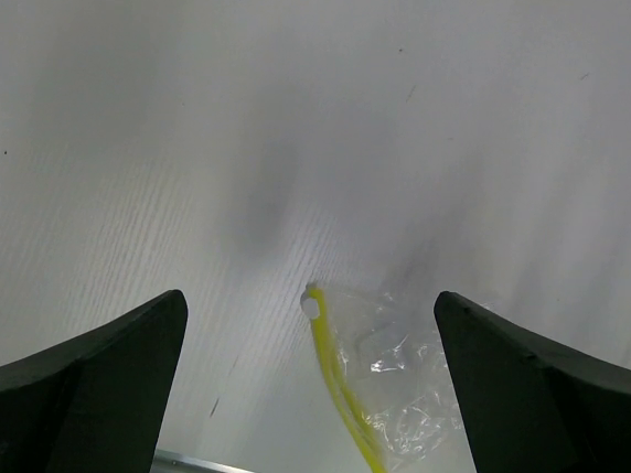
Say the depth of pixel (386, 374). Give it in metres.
0.338 metres.
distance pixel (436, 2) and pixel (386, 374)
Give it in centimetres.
28.5 centimetres.
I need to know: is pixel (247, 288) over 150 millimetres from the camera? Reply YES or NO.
YES.
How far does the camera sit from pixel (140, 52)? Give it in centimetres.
28.2 centimetres.
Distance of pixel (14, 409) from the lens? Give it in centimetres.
6.4 centimetres.
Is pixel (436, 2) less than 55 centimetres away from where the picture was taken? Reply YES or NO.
YES.
